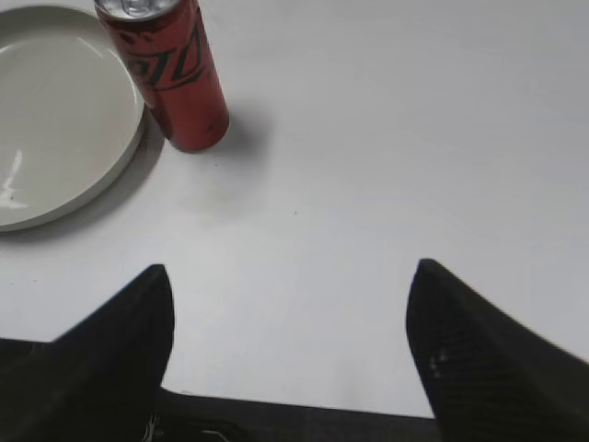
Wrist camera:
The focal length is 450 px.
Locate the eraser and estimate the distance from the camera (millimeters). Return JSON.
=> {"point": null, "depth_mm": null}
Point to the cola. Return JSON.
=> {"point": [169, 73]}
